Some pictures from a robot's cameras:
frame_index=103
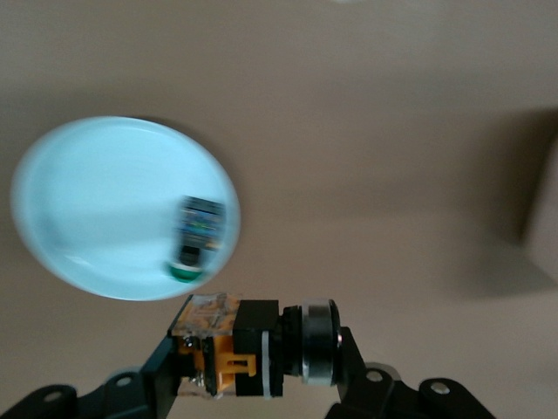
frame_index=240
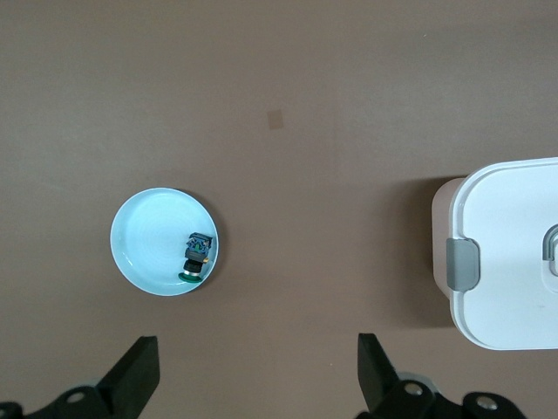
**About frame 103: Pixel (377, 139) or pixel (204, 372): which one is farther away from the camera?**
pixel (377, 139)

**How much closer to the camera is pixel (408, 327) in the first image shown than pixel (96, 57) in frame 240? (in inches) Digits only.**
3.5

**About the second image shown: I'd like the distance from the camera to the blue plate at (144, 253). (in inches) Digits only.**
23.1

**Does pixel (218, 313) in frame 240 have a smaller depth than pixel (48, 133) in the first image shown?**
nope

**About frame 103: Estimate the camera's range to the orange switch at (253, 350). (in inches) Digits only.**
5.1

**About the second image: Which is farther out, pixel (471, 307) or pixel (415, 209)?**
pixel (415, 209)

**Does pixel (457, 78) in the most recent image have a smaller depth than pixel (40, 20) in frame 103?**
nope

